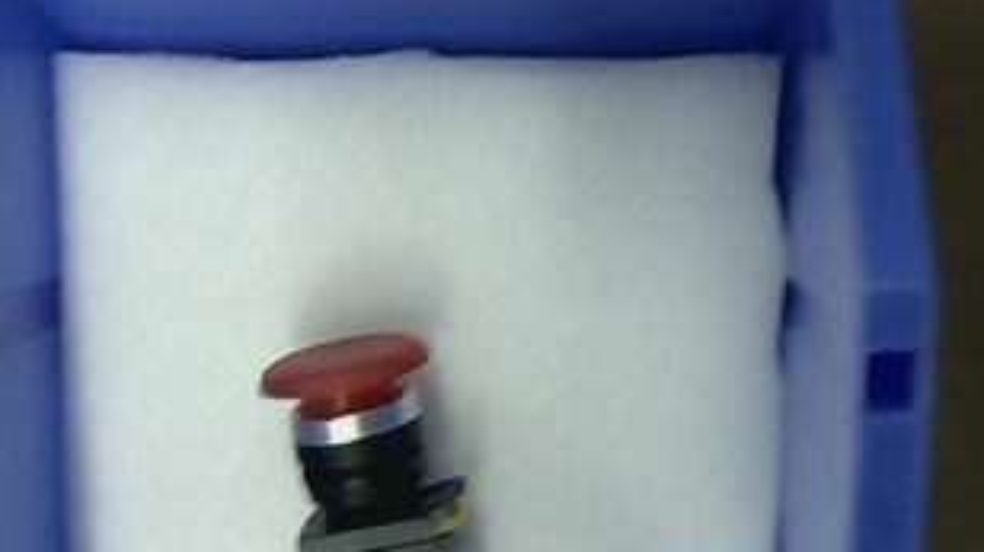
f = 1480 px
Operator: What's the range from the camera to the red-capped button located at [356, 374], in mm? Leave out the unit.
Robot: 316
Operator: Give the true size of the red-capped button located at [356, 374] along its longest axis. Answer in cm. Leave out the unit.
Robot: 3.6
